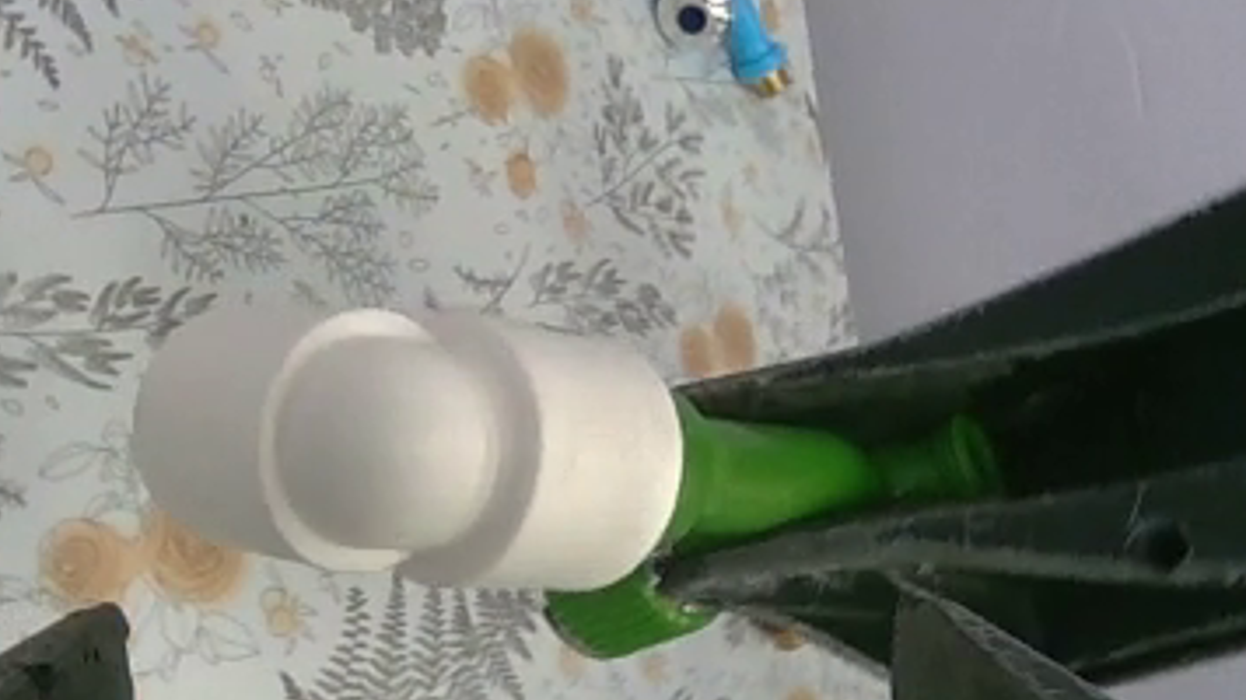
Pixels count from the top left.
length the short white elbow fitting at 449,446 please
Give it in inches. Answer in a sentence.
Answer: It's 2.8 inches long.
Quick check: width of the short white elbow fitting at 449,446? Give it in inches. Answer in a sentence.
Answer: It measures about 1.3 inches.
